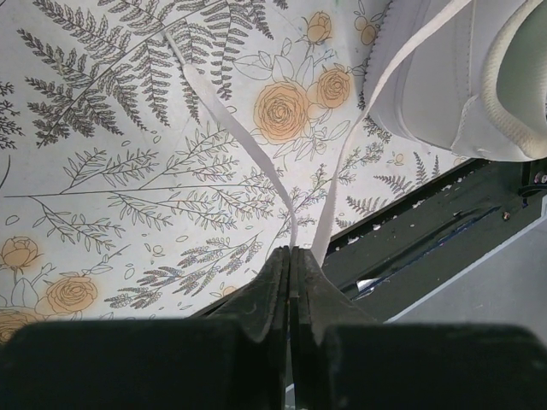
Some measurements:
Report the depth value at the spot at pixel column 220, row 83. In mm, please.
I'd say 221 millimetres.
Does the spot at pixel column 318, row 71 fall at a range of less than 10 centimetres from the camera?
No.
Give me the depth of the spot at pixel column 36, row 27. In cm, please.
17.9 centimetres or so.
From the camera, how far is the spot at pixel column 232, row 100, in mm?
228 millimetres or so.
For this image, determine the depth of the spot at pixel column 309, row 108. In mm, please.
It's 251 millimetres away.
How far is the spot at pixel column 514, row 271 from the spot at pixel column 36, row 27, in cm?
Around 53.1 centimetres, point to point.
